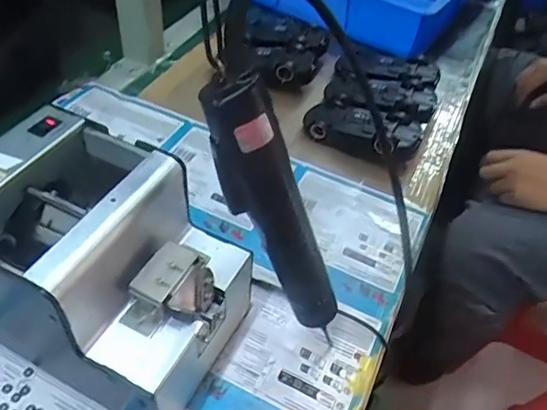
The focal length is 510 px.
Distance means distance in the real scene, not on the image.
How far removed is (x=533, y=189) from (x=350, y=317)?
413mm

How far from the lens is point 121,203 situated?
0.317 meters

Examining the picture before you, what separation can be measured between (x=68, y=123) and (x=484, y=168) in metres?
0.599

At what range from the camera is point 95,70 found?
68.1 cm

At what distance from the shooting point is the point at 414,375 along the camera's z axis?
46.00 inches

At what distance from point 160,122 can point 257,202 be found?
0.317 m

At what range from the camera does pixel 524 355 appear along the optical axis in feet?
3.551

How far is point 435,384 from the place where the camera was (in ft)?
3.822

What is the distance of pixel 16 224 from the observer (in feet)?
1.163

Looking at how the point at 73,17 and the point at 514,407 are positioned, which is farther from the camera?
the point at 514,407

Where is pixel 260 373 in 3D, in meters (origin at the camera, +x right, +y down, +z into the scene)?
(-0.010, 0.132, 0.399)

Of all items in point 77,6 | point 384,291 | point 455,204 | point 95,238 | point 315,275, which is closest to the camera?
point 95,238

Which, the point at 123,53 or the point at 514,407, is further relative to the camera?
the point at 514,407

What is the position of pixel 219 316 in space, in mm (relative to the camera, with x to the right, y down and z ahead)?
(-38, 79, 362)

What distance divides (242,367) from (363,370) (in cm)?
9.7

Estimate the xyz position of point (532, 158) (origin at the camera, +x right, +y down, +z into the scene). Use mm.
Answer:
(362, -64, 714)

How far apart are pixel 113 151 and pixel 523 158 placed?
1.889 ft

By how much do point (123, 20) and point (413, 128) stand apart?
15.73 inches

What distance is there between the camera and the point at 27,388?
38.1 cm

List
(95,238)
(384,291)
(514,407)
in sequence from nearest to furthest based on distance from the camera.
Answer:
(95,238), (384,291), (514,407)

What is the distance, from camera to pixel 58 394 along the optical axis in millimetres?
377

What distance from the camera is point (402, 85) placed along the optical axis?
64.4 centimetres

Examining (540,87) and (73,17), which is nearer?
(540,87)
